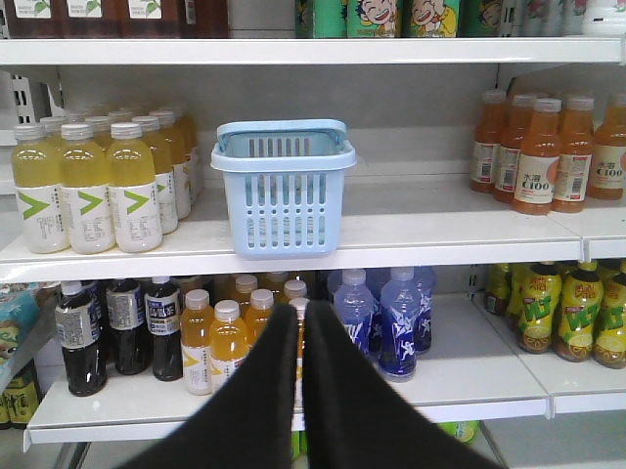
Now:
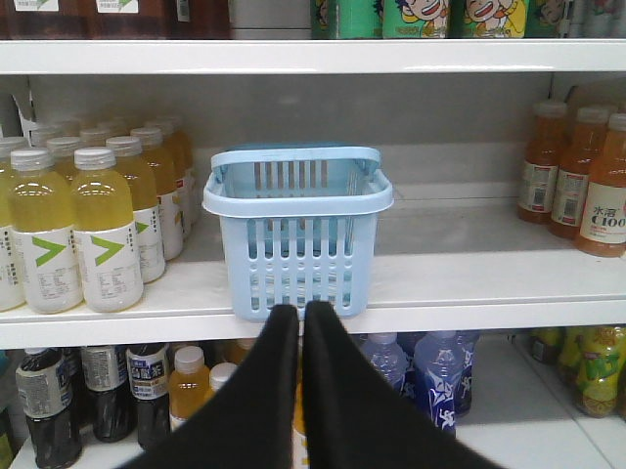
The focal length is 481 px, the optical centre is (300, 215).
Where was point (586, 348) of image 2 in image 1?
[525, 294]
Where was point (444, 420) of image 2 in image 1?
[405, 350]
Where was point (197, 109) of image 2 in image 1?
[200, 98]
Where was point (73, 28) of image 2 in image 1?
[111, 30]
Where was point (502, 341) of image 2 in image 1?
[462, 298]
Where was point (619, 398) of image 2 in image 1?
[554, 336]
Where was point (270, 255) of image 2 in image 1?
[262, 203]
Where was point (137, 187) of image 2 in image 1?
[157, 155]
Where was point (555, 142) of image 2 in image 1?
[497, 123]
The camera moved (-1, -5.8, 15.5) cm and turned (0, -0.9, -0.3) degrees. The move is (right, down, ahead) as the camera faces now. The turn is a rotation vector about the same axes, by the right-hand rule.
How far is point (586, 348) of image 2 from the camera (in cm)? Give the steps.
In image 1: (525, 294)
Lens distortion: small
Corrected for the turn = (525, 294) rotated by (0, 0.9, 0.3) degrees = (534, 296)
Disparity in x = 534 - 586 = -52 px
Pixels from centre = 534 - 300 = 234 px
Depth = (focal length * move right - pixels from centre * move ahead) / disparity = (481 * (-1) - 234 * 15.5) / (-52) = (-481 - 3627) / (-52) = -4108 / (-52) = 79.0 cm
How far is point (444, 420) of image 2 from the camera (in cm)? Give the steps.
In image 1: (405, 350)
Lens distortion: small
Corrected for the turn = (405, 350) rotated by (0, 0.9, 0.3) degrees = (412, 351)
Disparity in y = 351 - 420 = -69 px
Pixels from centre = 351 - 215 = 136 px
Depth = (focal length * move down - pixels from centre * move ahead) / disparity = (481 * (-5.8) - 136 * 15.5) / (-69) = (-2789.8 - 2108) / (-69) = -4897.8 / (-69) = 71.0 cm
